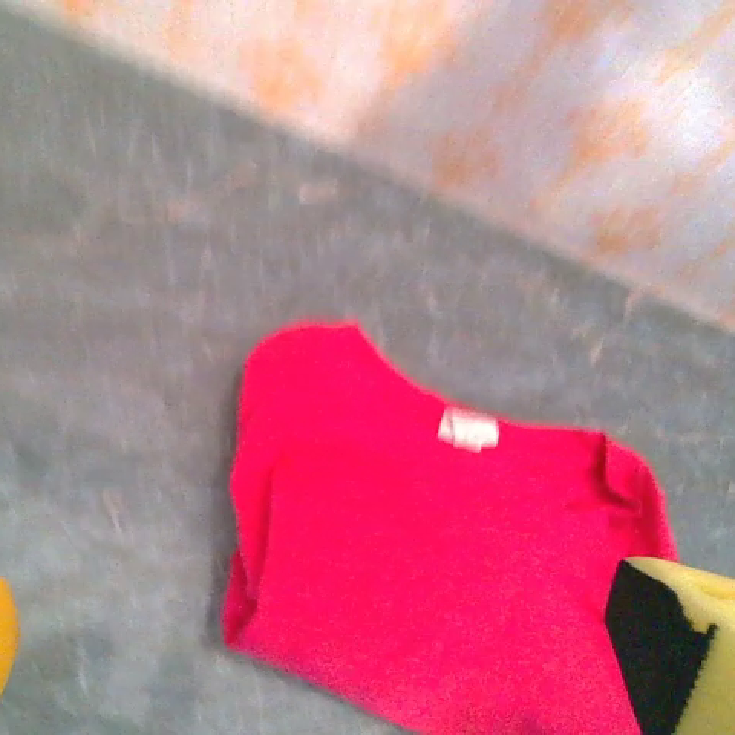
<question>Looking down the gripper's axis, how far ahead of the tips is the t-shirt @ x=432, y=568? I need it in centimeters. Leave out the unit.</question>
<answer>14.9</answer>
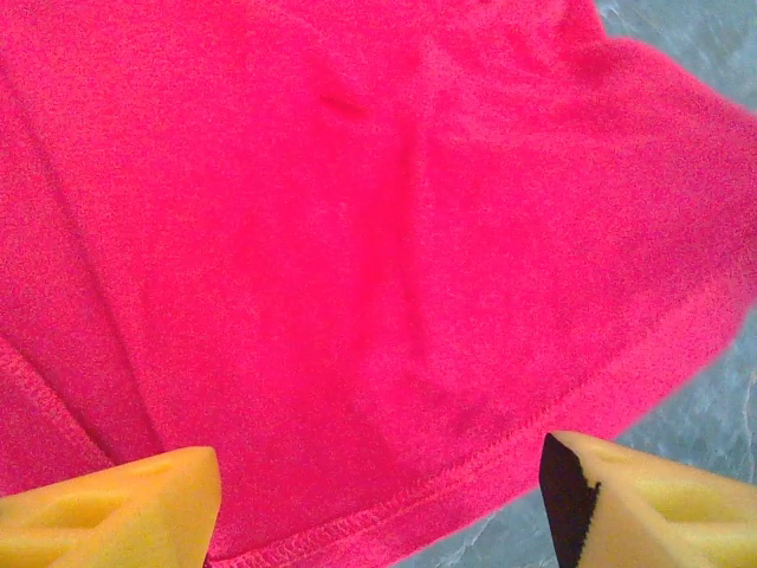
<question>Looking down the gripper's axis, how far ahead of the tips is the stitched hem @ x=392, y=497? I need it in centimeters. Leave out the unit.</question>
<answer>5.7</answer>
